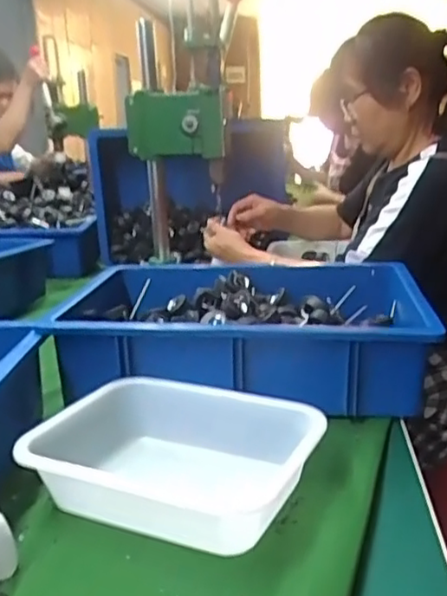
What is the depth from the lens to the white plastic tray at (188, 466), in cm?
60.1
